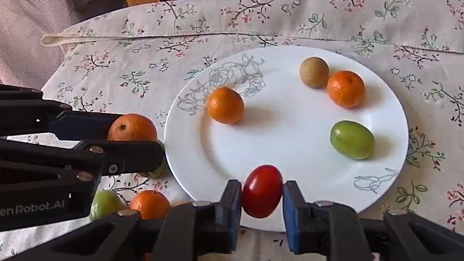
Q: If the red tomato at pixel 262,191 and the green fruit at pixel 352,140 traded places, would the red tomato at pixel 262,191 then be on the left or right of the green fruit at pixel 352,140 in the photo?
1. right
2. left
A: 1.
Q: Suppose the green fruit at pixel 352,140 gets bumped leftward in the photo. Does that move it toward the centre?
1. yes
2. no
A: 1.
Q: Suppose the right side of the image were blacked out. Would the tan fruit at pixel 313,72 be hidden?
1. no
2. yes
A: 2.
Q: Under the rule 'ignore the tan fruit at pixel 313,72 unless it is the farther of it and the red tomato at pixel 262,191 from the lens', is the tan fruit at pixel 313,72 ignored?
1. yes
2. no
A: 2.
